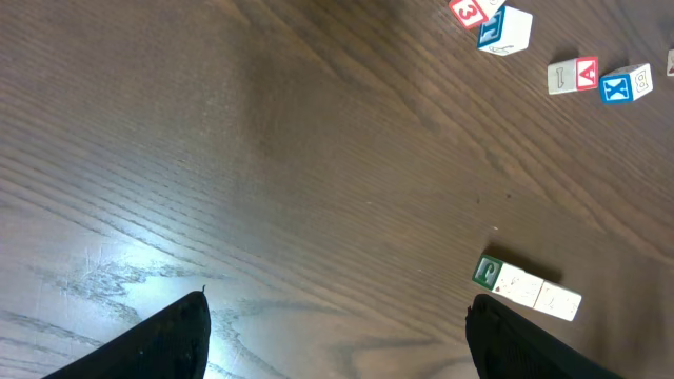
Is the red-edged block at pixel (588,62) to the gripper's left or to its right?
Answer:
Right, no doubt.
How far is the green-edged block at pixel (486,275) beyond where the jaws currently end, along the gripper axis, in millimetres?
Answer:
About 191 mm along the axis.
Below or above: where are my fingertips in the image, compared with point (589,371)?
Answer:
In the image, the fingertips are above point (589,371).
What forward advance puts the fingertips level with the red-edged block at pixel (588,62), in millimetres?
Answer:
The red-edged block at pixel (588,62) is 270 mm ahead.
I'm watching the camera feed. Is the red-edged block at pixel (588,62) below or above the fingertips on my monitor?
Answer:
The red-edged block at pixel (588,62) appears above the fingertips in the photo.
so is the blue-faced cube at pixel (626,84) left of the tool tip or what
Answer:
No
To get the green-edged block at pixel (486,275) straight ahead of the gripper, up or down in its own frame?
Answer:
In the tool frame, the vertical direction toward the green-edged block at pixel (486,275) is down.
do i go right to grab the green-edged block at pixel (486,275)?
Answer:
Yes
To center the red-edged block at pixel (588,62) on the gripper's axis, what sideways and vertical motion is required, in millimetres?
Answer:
The alignment correction needed for the red-edged block at pixel (588,62) in the end effector's frame is 235 mm to the right and 40 mm up.
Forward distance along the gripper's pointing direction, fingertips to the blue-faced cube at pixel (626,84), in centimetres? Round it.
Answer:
29 cm.
